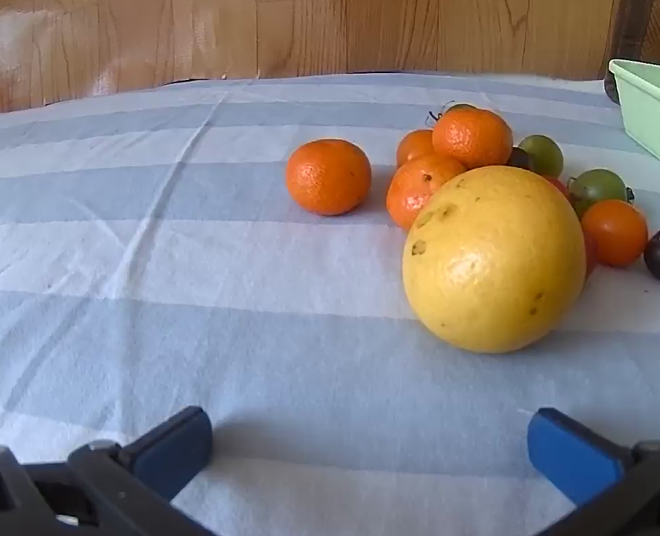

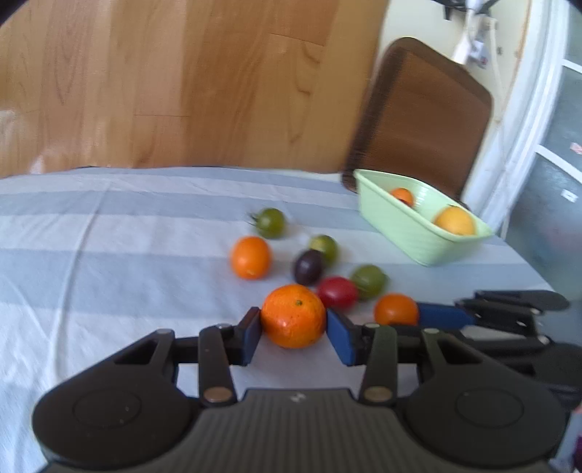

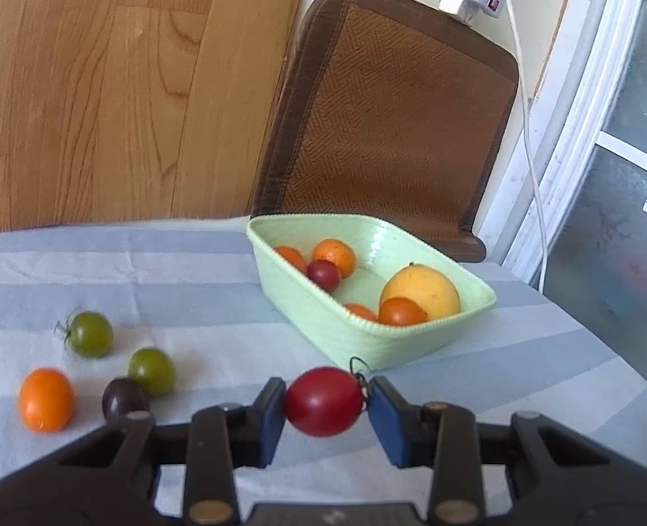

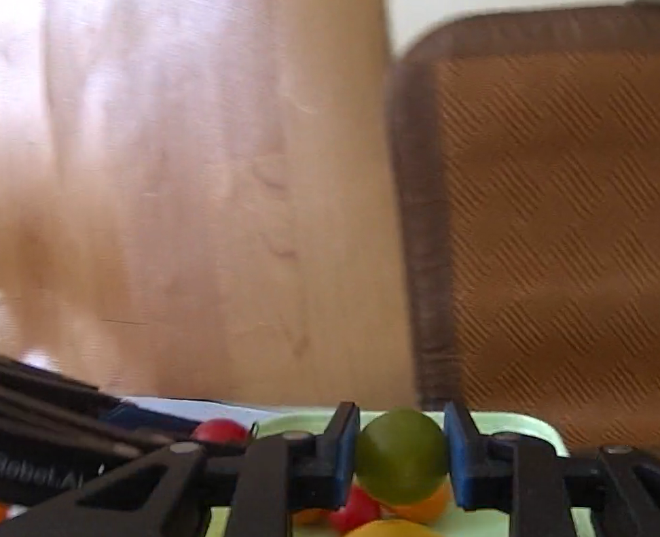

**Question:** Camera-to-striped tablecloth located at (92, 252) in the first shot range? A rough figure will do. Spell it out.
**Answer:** Twenty-three centimetres

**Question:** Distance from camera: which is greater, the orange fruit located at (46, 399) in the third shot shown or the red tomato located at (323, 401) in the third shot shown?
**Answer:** The orange fruit

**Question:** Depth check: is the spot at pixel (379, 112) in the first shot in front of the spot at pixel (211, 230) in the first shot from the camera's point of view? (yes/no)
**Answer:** No

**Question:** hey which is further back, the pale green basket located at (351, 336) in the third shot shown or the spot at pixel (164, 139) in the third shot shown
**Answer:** The spot at pixel (164, 139) in the third shot shown

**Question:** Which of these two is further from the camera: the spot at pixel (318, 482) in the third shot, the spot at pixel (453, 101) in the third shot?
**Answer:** The spot at pixel (453, 101) in the third shot

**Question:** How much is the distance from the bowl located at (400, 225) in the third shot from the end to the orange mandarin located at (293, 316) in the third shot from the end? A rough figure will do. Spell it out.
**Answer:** Twenty centimetres

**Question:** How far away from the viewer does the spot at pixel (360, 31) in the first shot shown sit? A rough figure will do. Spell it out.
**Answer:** Forty-six centimetres

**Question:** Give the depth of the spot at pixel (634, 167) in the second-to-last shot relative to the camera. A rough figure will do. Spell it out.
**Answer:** Forty-eight centimetres

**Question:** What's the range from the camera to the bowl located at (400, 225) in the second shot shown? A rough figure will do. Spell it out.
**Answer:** Twenty-nine centimetres

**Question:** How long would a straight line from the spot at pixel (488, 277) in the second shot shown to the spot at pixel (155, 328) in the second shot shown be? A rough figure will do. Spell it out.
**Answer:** Thirty-nine centimetres

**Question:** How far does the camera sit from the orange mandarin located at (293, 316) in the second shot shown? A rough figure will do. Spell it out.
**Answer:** Fourteen centimetres

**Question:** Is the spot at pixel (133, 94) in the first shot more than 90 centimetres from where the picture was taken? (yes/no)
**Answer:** No

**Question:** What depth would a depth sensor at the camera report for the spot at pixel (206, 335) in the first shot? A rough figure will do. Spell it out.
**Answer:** Eighteen centimetres

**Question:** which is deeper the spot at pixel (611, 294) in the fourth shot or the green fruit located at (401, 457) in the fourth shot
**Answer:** The spot at pixel (611, 294) in the fourth shot

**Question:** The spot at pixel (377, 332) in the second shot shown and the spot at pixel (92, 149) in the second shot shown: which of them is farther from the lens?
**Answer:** The spot at pixel (92, 149) in the second shot shown

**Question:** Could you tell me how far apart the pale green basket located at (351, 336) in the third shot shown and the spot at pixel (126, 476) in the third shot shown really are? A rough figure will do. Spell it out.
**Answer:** Twenty centimetres

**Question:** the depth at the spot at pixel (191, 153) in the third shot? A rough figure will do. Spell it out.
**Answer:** Forty-one centimetres

